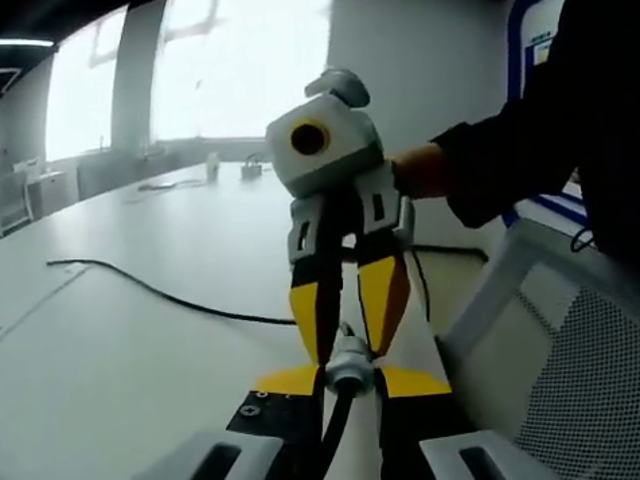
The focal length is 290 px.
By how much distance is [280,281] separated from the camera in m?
0.42

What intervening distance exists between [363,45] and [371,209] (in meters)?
2.32

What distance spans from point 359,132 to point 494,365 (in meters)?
0.24

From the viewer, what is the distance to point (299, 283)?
172 millimetres

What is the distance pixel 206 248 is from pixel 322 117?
422mm

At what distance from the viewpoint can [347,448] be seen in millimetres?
174

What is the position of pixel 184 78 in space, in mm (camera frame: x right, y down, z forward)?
(-1359, -1551, 2227)

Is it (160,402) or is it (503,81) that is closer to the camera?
(160,402)

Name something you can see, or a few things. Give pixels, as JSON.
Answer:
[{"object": "small white cable gland", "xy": [348, 367]}]

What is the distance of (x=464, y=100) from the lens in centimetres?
188.7

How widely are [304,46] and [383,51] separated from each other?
0.67 metres

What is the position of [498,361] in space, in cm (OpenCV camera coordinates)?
(16.7, 11.7, 21.5)

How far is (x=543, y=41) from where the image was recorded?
1004mm

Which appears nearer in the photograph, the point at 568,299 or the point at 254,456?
the point at 254,456

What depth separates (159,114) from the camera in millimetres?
2391

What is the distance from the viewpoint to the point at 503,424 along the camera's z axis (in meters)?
0.16

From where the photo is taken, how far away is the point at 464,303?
27.9 cm

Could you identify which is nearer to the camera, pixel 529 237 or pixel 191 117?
pixel 529 237
